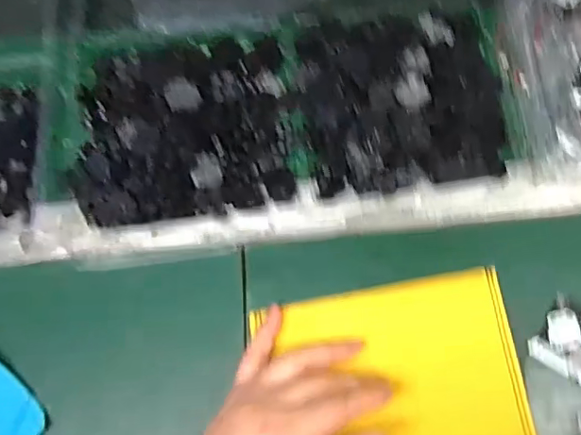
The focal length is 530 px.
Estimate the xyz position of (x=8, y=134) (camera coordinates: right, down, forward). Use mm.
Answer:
(-194, -59, 426)

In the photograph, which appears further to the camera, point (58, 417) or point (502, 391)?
point (58, 417)

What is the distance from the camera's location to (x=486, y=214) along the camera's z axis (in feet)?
1.199

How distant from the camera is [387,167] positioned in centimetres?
37.3

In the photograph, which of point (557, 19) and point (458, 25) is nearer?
point (557, 19)

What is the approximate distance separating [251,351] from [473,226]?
17.4 cm

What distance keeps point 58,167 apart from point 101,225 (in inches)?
2.16

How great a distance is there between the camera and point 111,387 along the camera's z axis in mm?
382

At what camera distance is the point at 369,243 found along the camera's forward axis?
37.7 centimetres

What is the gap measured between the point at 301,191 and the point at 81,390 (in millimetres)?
195

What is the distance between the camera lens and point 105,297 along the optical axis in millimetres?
394

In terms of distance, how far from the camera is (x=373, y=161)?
0.371 metres

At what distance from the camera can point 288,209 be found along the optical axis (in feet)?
1.285

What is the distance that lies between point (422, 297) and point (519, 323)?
6.8 centimetres

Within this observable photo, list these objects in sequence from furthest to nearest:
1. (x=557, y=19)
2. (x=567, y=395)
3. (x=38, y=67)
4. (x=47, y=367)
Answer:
(x=38, y=67)
(x=47, y=367)
(x=557, y=19)
(x=567, y=395)

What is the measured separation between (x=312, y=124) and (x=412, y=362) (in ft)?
0.599

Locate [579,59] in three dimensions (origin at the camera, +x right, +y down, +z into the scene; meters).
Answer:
(0.203, -0.111, 0.341)

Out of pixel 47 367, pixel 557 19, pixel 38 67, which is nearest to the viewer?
pixel 557 19

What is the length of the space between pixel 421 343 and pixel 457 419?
5.4 cm

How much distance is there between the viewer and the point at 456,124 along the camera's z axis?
376 millimetres

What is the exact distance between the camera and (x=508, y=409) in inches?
12.82

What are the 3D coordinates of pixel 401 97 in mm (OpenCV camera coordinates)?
(81, -87, 375)
